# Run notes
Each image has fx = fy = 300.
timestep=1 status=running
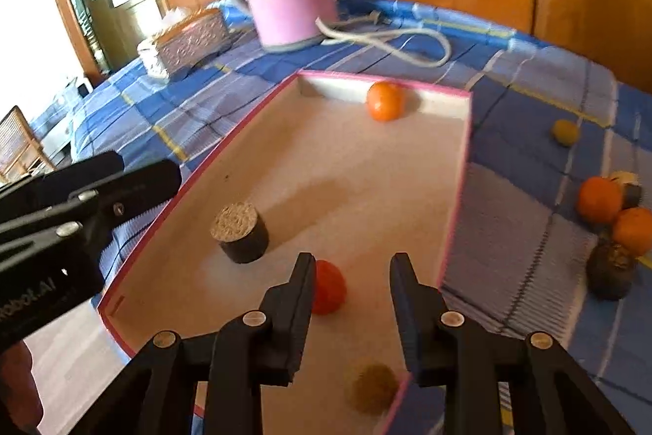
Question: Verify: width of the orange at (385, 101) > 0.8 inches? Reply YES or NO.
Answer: YES

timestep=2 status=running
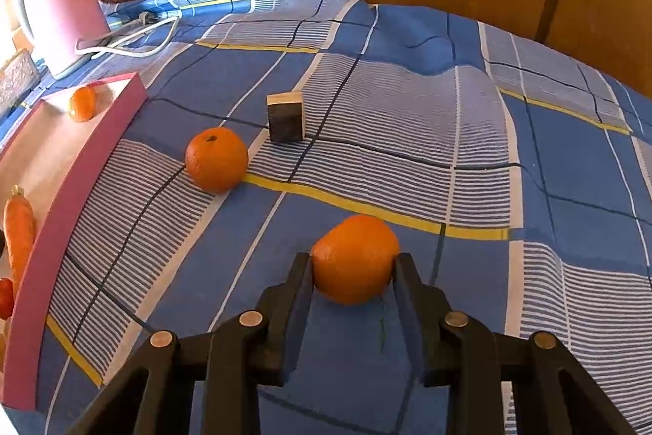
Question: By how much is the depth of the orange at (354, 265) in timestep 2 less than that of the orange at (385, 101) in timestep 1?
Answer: 6.2 inches

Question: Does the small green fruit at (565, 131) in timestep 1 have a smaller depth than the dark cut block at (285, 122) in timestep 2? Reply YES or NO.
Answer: NO

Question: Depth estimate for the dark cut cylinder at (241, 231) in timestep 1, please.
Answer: approx. 7.0 inches

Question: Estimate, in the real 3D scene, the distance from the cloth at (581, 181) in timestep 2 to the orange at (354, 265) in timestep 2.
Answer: approx. 7.5 inches

